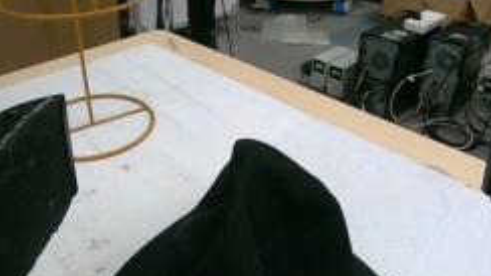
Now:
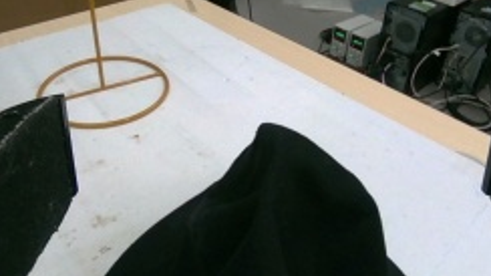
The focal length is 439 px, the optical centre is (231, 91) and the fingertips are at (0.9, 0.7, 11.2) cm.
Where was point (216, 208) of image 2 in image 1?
[199, 215]
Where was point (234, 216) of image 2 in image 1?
[213, 217]
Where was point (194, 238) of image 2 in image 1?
[182, 245]
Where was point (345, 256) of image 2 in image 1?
[314, 250]
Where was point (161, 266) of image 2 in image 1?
out of view
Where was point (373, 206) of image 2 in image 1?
[336, 205]
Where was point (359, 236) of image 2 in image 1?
[326, 232]
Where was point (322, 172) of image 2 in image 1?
[289, 176]
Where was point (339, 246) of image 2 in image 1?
[308, 241]
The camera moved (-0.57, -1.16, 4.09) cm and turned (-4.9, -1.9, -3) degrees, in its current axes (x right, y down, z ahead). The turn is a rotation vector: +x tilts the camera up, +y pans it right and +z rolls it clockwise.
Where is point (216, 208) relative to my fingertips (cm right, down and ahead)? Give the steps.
In image 1: (199, 215)
Lens distortion: small
Without the rotation = (199, 215) rotated by (4.9, 1.9, 3) degrees = (209, 174)
Disparity in y = 174 - 208 = -34 px
Pixels from centre = 174 - 91 = 83 px
Depth = (focal length × move down - pixels from centre × move ahead) / disparity = (439 × (-1.16) - 83 × 4.09) / (-34) = (-509.24 - 339.47) / (-34) = -848.71 / (-34) = 25.0 cm
Right of the camera = (x - centre x) × depth / focal length = (216 - 231) × 25.0 / 439 = -0.9 cm
Down from the camera = (y - centre y) × depth / focal length = (208 - 91) × 25.0 / 439 = 6.7 cm
From the fingertips = (right, down, depth) - fingertips = (-0.9, 6.7, 25.0) - (0.9, 0.7, 11.2) = (-1.8, 6.0, 13.8) cm
Would closing now pinch that exact spot? no
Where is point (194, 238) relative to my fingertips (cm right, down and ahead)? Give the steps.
In image 1: (182, 245)
Lens distortion: small
Without the rotation = (182, 245) rotated by (4.9, 1.9, 3) degrees = (191, 201)
Disparity in y = 201 - 238 = -37 px
Pixels from centre = 201 - 91 = 110 px
Depth = (focal length × move down - pixels from centre × move ahead) / disparity = (439 × (-1.16) - 110 × 4.09) / (-37) = (-509.24 - 449.9) / (-37) = -959.14 / (-37) = 25.9 cm
Right of the camera = (x - centre x) × depth / focal length = (194 - 231) × 25.9 / 439 = -2.2 cm
Down from the camera = (y - centre y) × depth / focal length = (238 - 91) × 25.9 / 439 = 8.7 cm
From the fingertips = (right, down, depth) - fingertips = (-2.2, 8.7, 25.9) - (0.9, 0.7, 11.2) = (-3.1, 8.0, 14.7) cm
Would closing now pinch that exact spot? no
